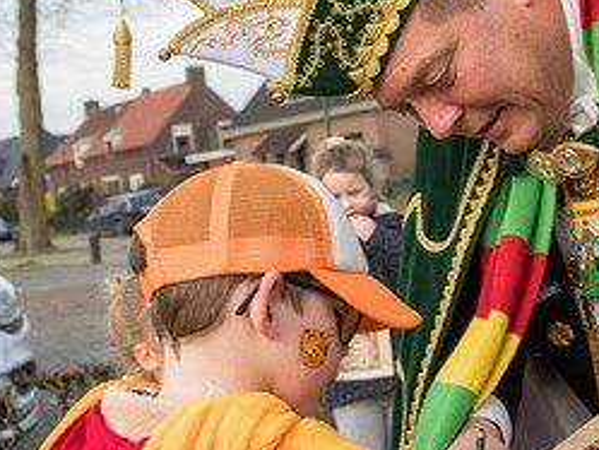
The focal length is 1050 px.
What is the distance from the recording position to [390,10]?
2.02 m

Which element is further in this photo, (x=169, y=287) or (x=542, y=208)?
(x=542, y=208)

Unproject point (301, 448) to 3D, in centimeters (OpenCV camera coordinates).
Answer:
(0, 31, 147)

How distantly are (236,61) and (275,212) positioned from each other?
64cm

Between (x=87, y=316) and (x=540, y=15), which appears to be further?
(x=87, y=316)

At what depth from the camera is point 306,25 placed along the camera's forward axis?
81.4 inches

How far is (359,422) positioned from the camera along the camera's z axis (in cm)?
442

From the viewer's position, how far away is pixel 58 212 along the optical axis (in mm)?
53261

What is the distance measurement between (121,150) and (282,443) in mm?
63092

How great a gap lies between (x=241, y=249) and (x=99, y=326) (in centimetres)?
954

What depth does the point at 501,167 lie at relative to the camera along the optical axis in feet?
7.44

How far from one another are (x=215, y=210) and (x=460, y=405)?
2.42ft

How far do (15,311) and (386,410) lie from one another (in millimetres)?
2116

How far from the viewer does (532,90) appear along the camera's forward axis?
2029mm

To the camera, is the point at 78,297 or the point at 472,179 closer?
the point at 472,179

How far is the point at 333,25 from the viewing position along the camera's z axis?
6.75 feet

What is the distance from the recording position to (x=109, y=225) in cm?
3910

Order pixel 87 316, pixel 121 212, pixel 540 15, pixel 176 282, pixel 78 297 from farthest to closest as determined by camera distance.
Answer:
pixel 121 212 → pixel 78 297 → pixel 87 316 → pixel 540 15 → pixel 176 282

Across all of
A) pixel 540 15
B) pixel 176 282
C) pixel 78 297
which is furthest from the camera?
pixel 78 297

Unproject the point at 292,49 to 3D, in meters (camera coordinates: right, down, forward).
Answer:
(-0.01, -0.35, 2.09)

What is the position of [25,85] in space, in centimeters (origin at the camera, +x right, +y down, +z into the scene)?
(-548, -280, 2101)

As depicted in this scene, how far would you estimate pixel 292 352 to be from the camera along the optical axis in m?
1.76

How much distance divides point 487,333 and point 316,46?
26.9 inches
